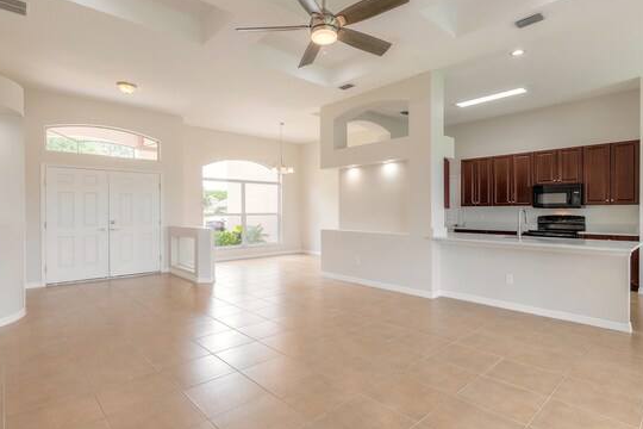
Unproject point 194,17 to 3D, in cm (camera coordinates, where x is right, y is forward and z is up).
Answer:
(-147, 408, 229)

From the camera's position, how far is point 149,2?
147 inches

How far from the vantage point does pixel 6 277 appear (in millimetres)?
4123

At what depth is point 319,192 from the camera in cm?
1012

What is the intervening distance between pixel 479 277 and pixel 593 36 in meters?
3.20

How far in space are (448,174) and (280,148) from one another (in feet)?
19.4

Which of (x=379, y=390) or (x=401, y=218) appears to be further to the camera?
(x=401, y=218)

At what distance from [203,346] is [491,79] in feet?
17.5

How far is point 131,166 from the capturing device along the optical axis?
272 inches

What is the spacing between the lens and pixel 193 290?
19.0ft

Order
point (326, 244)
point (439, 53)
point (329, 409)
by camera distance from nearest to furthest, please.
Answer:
1. point (329, 409)
2. point (439, 53)
3. point (326, 244)

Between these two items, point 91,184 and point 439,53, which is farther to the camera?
point 91,184

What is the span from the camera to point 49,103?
19.7ft

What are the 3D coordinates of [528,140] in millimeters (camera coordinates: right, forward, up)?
(4175, 7074, 1506)

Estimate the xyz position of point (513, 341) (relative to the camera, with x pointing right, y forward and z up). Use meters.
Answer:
(1.92, 3.52, -1.26)

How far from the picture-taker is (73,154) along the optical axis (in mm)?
6284

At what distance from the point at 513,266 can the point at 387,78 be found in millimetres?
3203

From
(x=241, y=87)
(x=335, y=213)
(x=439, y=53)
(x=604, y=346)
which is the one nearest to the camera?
(x=604, y=346)

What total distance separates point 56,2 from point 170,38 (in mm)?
1052

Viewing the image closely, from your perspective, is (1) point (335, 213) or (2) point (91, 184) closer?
(2) point (91, 184)

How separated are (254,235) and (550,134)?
24.3 feet

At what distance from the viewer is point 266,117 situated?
7.58 metres

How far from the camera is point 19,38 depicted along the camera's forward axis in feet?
13.3
